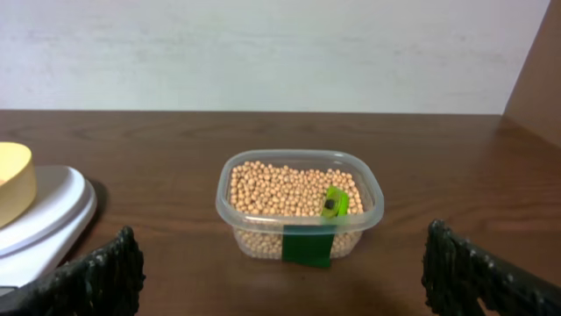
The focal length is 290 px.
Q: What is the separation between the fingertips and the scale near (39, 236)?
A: About 288 millimeters
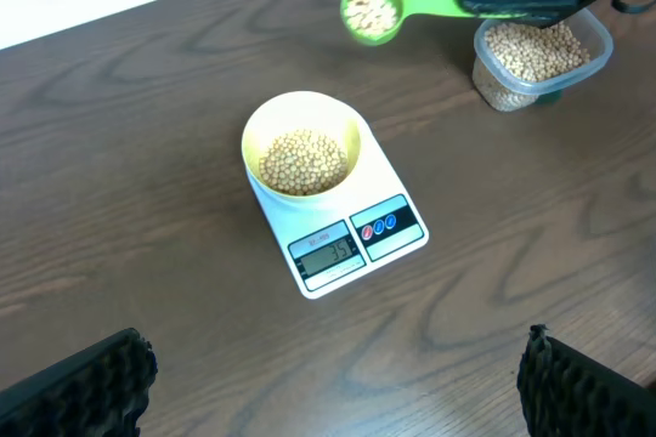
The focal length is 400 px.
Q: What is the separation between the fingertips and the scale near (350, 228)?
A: About 330 millimeters
